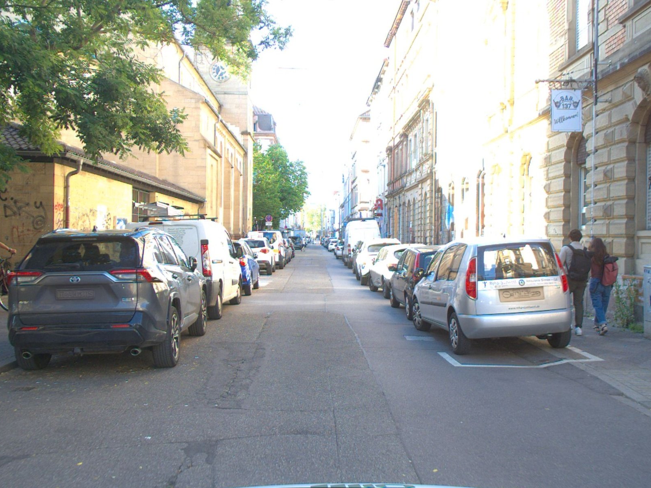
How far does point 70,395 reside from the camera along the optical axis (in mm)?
6779

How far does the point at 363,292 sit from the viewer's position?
2101cm

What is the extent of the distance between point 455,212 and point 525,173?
10.0 metres

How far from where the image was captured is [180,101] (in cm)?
3689

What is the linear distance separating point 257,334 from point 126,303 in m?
4.16

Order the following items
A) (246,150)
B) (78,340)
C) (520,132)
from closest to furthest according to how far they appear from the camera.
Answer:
(78,340) < (520,132) < (246,150)

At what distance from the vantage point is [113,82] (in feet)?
30.0

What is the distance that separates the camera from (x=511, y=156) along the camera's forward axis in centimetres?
1955

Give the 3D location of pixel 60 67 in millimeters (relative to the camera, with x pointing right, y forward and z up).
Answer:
(-3896, 9640, 2467)

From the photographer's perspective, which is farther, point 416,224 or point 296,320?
point 416,224

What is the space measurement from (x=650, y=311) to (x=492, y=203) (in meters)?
11.9

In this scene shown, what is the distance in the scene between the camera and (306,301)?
57.0 ft

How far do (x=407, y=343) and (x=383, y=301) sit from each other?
770cm

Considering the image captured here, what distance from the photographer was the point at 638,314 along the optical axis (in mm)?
11420

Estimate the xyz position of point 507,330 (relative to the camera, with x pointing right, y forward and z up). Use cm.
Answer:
(248, 894, -111)

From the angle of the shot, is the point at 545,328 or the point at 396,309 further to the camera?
the point at 396,309

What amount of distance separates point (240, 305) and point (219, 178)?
1044 inches

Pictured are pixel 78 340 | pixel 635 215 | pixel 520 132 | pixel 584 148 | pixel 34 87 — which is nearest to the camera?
pixel 78 340

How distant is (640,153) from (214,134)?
33020mm

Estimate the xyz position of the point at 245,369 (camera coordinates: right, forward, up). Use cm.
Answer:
(-99, 809, -147)

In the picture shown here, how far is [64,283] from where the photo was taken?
720cm

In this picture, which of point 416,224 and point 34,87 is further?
point 416,224

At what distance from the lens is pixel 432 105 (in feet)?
105
